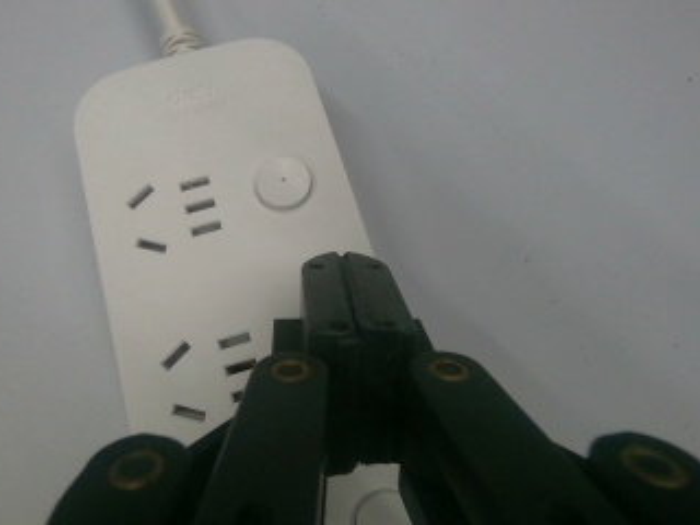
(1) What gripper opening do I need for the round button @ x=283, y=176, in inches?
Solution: approximately 0.5 inches
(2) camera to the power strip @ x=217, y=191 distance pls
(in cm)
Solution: approximately 12.1 centimetres
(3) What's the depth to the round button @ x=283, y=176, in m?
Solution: approximately 0.121 metres
